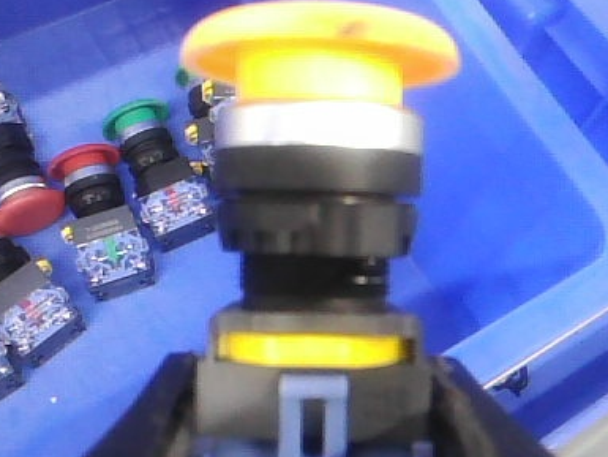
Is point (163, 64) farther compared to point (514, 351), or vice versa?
point (163, 64)

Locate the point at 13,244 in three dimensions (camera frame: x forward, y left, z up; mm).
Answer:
(398, 149, -8)

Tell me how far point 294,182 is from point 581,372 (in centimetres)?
98.3

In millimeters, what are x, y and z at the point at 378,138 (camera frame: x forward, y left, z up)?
(87, -8, 10)

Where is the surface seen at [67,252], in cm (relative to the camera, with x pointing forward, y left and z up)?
(41.7, 12.7, -1.3)

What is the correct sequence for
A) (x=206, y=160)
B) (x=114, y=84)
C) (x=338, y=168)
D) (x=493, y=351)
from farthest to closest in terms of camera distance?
1. (x=114, y=84)
2. (x=206, y=160)
3. (x=493, y=351)
4. (x=338, y=168)

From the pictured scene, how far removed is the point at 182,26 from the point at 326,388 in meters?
0.431

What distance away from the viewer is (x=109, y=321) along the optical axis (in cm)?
40.9

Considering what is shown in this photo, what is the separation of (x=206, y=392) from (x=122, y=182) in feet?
1.155

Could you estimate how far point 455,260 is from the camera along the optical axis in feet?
1.295

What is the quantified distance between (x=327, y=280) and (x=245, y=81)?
0.083ft

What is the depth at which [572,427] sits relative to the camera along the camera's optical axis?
807 mm

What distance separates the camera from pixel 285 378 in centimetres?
8.6

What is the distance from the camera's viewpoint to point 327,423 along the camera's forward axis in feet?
0.278

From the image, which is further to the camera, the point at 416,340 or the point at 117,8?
the point at 117,8

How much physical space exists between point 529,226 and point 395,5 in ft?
0.363

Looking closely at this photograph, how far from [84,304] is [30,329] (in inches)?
1.53

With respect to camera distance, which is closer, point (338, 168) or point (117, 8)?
point (338, 168)

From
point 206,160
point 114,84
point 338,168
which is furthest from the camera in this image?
point 114,84

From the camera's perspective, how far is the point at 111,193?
1.338ft

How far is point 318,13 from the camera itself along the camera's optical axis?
8.4 centimetres

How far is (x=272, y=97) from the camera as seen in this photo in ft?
0.291

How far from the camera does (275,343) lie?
0.087 meters
